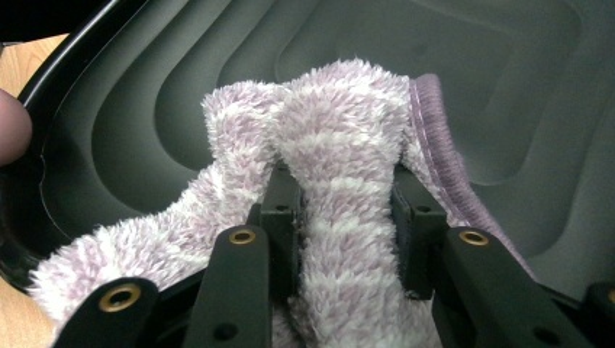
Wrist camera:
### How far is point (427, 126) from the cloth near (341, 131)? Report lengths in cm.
approximately 4.3 cm

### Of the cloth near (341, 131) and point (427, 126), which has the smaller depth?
the cloth near (341, 131)

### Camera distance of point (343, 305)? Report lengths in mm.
approximately 85 mm

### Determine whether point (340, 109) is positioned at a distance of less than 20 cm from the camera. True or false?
true

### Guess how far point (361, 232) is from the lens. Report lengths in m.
approximately 0.092 m

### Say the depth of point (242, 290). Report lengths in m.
approximately 0.060 m

